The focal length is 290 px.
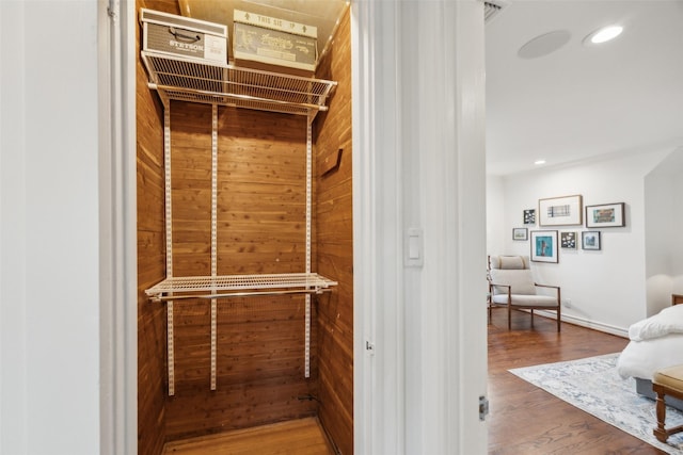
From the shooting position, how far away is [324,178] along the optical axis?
1.82m

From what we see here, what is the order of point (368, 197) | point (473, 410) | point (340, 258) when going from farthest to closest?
point (340, 258) → point (368, 197) → point (473, 410)

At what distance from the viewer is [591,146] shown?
3779 millimetres

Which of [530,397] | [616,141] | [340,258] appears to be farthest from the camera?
[616,141]

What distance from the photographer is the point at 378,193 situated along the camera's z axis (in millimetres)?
917

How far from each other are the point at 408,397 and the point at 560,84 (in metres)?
2.56

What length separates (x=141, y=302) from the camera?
1.23 metres

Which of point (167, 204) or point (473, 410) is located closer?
point (473, 410)

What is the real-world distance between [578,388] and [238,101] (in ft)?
12.2

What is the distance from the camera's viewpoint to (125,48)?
2.50 ft

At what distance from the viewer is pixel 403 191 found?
906mm

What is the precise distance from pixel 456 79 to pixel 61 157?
2.80ft

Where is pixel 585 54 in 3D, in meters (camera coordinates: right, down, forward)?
(1.56, -1.10, 1.88)

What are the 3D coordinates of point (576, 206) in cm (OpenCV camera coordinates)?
(360, -33, 450)

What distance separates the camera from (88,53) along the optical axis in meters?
0.54

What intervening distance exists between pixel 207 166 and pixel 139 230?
2.43 ft

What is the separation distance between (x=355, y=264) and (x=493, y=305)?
4649 mm

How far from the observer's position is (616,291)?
159 inches

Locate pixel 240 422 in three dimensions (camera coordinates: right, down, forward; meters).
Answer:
(-0.64, 1.23, 1.86)

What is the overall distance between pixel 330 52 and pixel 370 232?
125 cm

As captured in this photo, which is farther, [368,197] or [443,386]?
[368,197]

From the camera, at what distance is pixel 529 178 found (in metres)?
5.29
